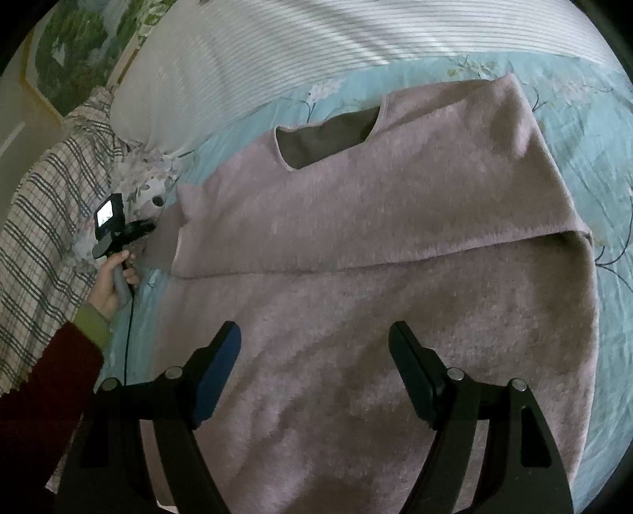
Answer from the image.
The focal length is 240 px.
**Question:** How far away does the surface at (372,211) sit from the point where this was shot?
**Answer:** Around 20.4 cm.

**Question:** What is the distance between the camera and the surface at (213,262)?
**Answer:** Around 29.0 cm.

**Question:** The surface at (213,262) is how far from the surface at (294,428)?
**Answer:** Around 21.8 cm.

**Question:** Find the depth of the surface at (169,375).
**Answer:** Around 6.9 cm.

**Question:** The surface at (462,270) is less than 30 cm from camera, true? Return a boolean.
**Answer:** True

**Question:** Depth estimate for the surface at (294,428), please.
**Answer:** Around 14.8 cm.

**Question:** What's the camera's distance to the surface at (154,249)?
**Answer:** Around 44.9 cm.

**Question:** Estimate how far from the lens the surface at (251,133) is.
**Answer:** Around 40.1 cm.

